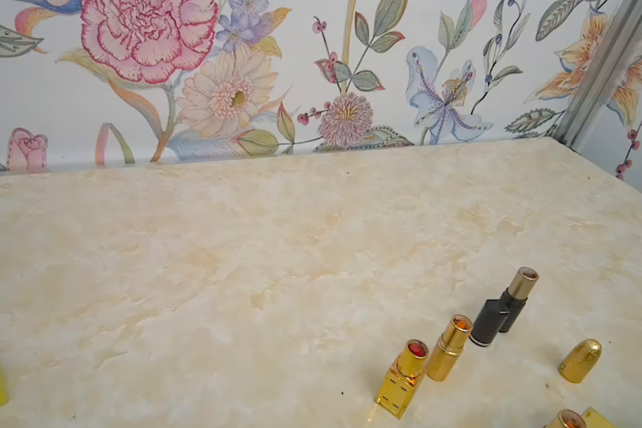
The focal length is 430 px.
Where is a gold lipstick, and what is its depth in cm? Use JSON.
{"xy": [448, 347], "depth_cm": 33.8}
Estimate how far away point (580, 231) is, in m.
0.558
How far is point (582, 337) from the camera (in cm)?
41.6
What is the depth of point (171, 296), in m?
0.399
